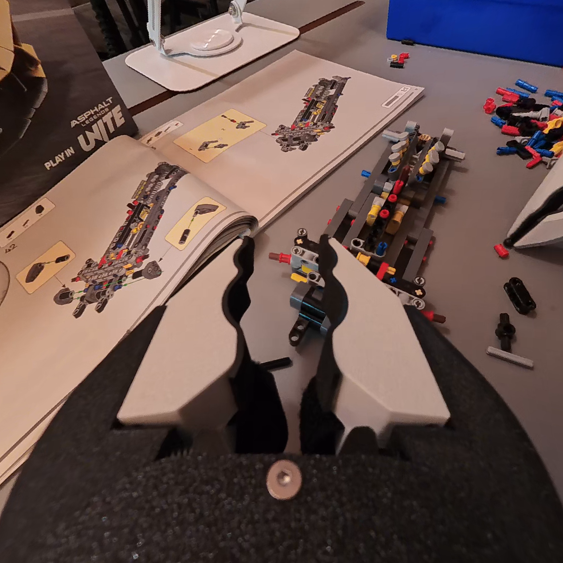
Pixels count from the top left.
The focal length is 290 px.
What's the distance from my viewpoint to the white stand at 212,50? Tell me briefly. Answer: Looks like 0.406 m.
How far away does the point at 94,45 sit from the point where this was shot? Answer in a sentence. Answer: I'd estimate 1.959 m.
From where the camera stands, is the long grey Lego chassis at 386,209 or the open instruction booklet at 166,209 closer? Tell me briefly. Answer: Looks like the long grey Lego chassis.
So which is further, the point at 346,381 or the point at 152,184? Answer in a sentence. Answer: That's the point at 152,184.
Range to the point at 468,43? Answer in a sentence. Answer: I'd say 0.353 m.
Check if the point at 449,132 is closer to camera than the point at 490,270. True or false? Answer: False.
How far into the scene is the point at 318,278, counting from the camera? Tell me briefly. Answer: About 0.189 m.
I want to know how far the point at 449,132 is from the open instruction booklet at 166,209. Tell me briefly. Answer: Around 0.247 m, point to point.
